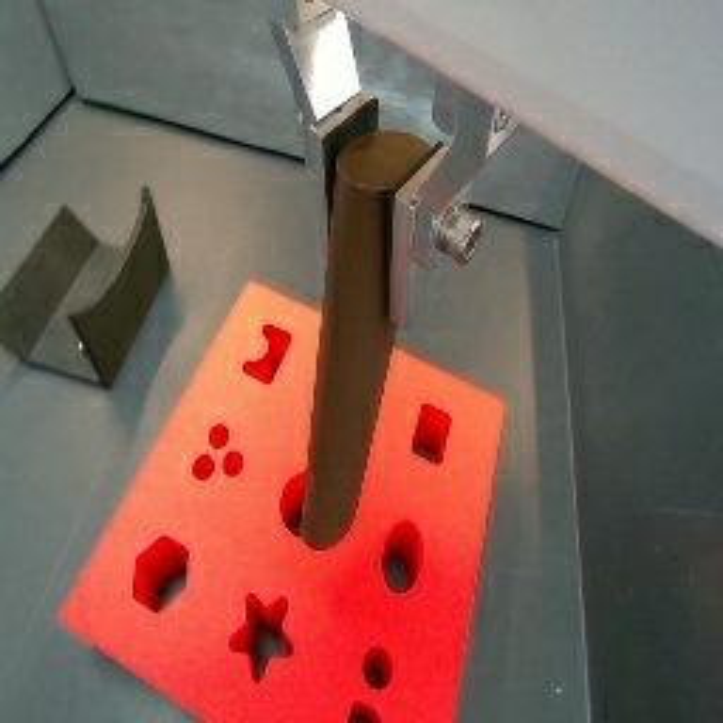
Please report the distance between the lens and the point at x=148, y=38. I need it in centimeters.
54.0 cm
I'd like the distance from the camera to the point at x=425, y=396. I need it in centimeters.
34.5 cm
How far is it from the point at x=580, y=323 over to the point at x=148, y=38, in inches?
22.1 in
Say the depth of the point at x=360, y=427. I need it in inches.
7.0 in
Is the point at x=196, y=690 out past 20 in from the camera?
nope
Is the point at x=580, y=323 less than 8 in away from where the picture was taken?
nope
